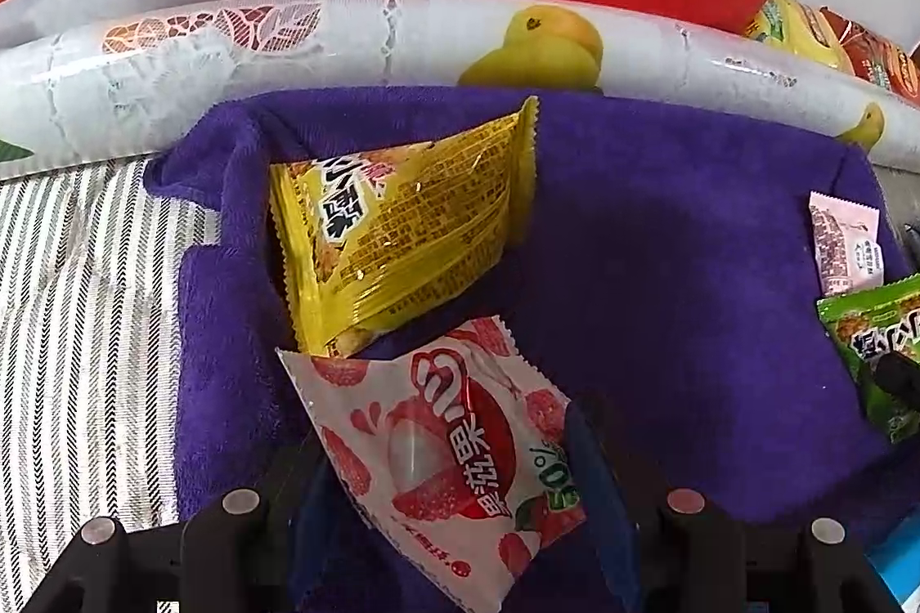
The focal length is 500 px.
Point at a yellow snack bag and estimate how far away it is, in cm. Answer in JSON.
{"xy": [396, 231], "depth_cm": 12.9}
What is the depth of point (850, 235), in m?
0.22
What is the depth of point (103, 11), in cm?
12.5
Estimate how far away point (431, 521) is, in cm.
8.9
